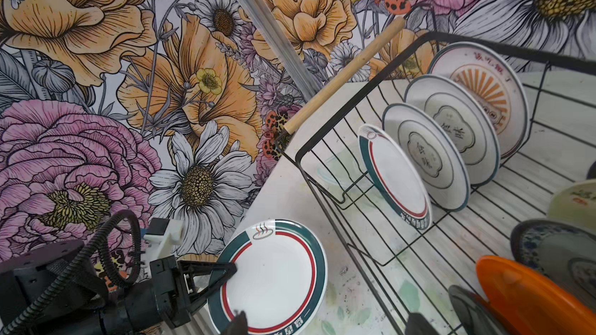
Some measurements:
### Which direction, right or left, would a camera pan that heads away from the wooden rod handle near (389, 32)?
left

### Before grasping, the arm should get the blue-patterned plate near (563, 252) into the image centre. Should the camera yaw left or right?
right

